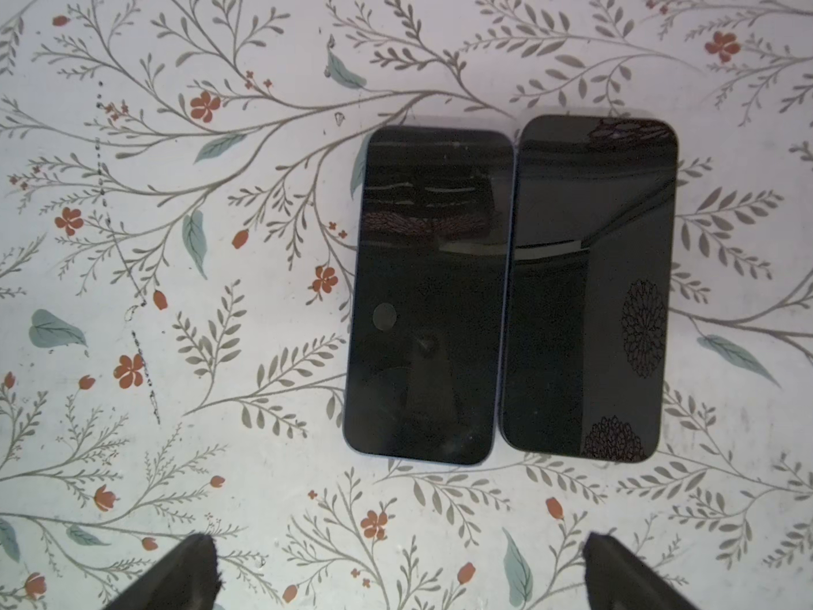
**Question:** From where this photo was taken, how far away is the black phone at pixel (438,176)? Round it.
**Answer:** The black phone at pixel (438,176) appears at a camera distance of 7 in.

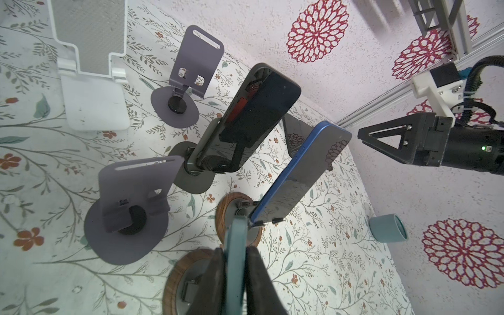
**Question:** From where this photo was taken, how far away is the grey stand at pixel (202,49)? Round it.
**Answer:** The grey stand at pixel (202,49) appears at a camera distance of 10 in.

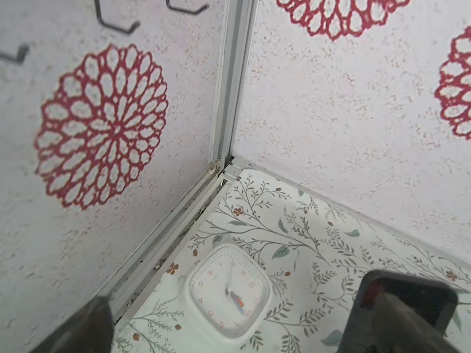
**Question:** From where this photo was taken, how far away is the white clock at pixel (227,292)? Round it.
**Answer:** The white clock at pixel (227,292) appears at a camera distance of 12 in.

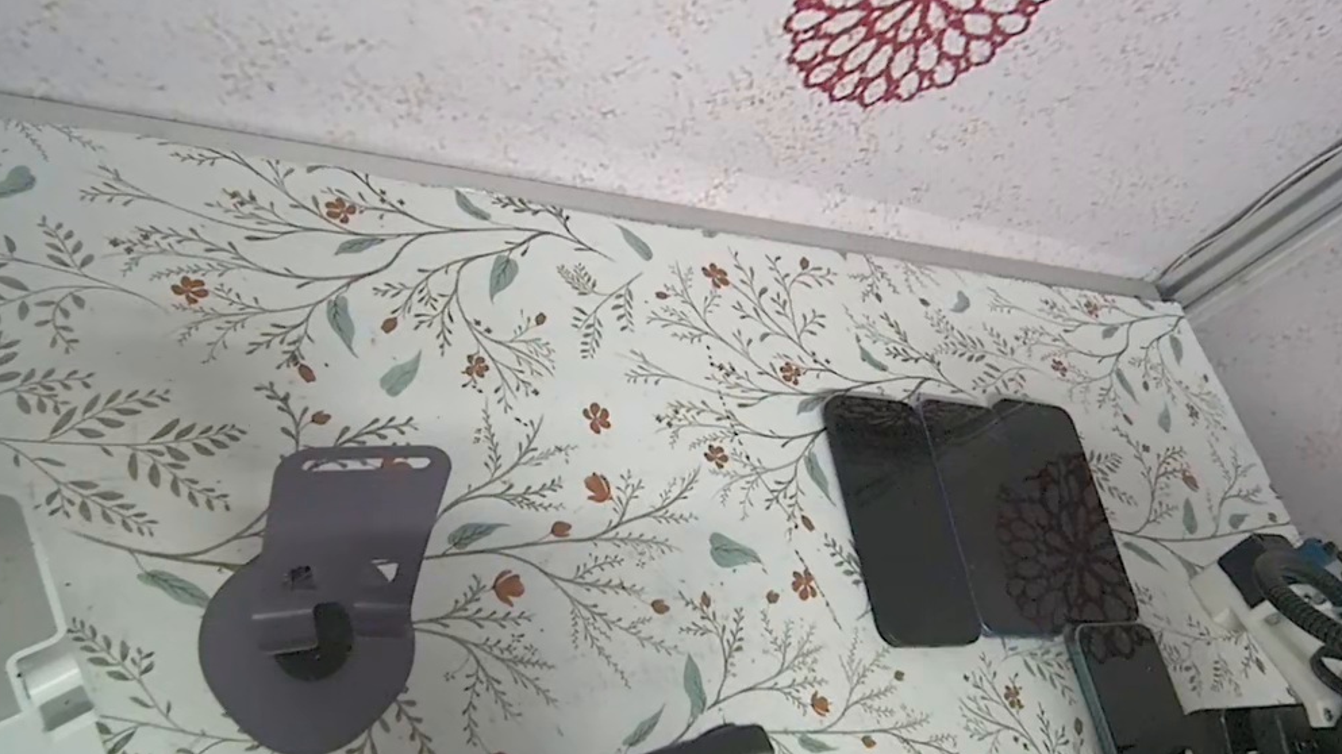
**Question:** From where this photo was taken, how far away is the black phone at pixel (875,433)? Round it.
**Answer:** The black phone at pixel (875,433) appears at a camera distance of 21 in.

